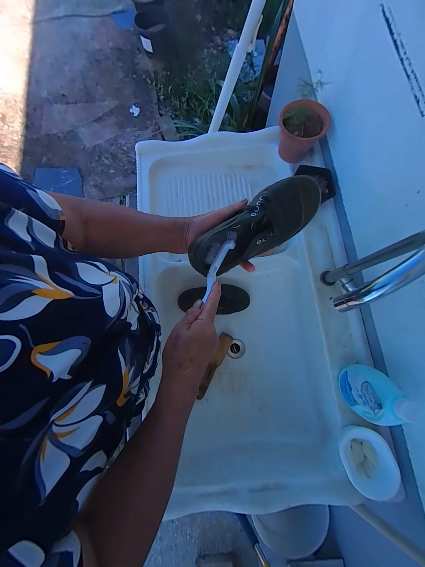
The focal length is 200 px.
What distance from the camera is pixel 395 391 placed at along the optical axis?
0.37 metres

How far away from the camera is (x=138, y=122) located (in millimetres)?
1661

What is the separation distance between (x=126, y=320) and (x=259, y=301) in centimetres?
51.2

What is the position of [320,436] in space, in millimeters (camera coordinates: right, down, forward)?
(304, 429, 562)

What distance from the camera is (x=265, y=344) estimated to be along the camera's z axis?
2.270 ft

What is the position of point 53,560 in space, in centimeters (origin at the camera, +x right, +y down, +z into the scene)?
(-13.0, 22.7, 16.4)

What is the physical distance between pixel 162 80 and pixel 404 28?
2.18 metres

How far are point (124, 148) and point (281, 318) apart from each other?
70.71 inches

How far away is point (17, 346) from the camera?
15.1 cm

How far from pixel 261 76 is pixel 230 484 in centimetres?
151.5

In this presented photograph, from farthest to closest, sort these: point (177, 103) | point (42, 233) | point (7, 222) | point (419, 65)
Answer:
point (177, 103) → point (419, 65) → point (42, 233) → point (7, 222)

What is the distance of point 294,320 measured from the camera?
2.202 feet

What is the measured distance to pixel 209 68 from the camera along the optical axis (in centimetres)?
179.7

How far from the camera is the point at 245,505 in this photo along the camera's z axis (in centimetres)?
43.7

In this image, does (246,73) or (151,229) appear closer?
(151,229)

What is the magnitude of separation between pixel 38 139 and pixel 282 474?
8.543 feet

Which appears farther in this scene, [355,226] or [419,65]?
[355,226]

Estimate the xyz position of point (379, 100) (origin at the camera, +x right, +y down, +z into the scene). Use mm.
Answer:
(346, -380, 415)

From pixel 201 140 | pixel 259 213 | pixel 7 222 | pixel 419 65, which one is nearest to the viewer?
pixel 7 222

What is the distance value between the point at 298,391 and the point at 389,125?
2.281 ft

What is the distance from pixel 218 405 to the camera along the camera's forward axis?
65.6cm

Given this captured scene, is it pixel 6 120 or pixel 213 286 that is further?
pixel 6 120

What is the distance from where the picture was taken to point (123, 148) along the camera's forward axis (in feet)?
5.33
